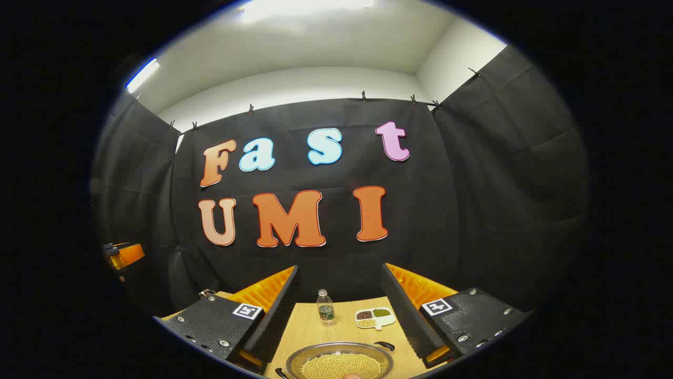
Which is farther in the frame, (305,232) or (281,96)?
(281,96)

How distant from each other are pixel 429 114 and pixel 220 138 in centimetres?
152.1

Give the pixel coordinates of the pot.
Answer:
[339,363]

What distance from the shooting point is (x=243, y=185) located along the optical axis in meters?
0.812

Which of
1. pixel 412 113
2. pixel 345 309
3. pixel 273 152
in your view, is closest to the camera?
pixel 345 309

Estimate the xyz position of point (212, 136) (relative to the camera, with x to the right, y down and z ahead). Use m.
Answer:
(-0.859, -0.442, 0.846)

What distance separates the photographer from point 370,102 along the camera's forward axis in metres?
1.024

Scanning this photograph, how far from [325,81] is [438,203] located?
158.3cm

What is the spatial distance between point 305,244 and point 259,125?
83.8 cm

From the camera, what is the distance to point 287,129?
0.908 m

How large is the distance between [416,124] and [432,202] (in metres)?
0.622

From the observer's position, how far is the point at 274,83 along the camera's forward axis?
4.119ft

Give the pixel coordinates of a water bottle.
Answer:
[325, 307]

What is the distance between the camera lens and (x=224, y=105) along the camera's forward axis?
1.084 meters

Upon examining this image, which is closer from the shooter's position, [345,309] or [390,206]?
[345,309]

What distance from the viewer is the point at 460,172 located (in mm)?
849

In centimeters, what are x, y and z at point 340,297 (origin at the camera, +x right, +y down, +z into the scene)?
(1.4, 60.9, 71.5)

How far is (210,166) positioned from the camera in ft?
2.623

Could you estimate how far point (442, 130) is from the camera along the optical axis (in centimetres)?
100.2
